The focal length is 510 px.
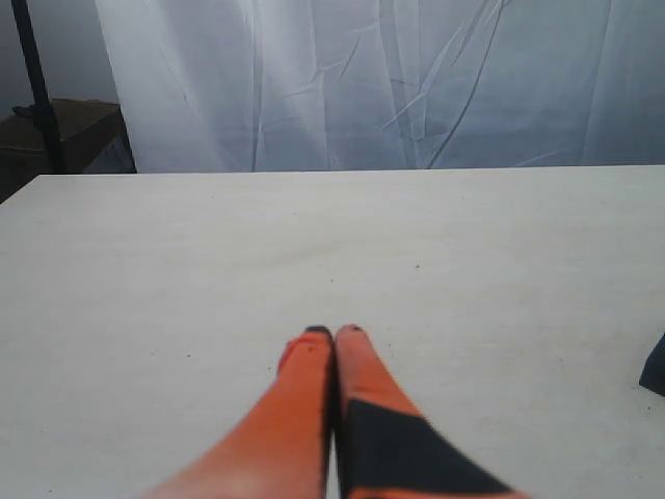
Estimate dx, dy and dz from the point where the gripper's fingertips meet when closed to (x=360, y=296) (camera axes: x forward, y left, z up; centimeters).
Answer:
(33.4, -2.4, -3.0)

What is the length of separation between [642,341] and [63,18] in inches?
36.31

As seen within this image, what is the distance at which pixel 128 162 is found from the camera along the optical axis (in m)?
0.97

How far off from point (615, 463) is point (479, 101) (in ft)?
1.93

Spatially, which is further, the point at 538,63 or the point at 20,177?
the point at 20,177

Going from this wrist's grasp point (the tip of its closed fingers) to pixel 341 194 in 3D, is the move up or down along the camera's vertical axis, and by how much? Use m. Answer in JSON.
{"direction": "up", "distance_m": 0.071}

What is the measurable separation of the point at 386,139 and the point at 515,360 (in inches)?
19.85

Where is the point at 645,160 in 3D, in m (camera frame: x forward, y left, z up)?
(0.817, -0.498, 0.104)

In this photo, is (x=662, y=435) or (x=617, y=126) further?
(x=617, y=126)

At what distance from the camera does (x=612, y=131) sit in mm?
795

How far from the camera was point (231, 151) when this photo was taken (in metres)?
0.81

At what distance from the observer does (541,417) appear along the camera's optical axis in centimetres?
33.8

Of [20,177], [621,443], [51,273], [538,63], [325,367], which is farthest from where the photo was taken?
[20,177]

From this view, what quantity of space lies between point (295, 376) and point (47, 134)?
0.84 meters

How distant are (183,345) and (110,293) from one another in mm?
109

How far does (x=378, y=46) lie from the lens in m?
0.75

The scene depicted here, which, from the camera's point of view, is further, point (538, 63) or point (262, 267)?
point (538, 63)

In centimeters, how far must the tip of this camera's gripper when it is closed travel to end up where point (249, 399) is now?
25.8

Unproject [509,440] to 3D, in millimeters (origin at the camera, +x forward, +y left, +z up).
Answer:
(324, -112, -134)

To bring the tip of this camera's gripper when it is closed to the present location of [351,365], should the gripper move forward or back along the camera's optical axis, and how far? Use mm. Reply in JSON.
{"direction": "back", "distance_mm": 24}

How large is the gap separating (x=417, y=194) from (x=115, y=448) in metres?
0.43

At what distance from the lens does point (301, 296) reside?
45.5 cm

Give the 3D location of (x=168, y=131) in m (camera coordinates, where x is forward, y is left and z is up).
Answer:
(0.789, 0.249, 0.146)

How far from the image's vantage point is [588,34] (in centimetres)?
73.0

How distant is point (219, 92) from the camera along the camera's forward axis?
2.536ft

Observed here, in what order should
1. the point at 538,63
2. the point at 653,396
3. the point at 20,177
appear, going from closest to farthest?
the point at 653,396, the point at 538,63, the point at 20,177

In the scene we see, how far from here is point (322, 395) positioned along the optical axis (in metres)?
0.09
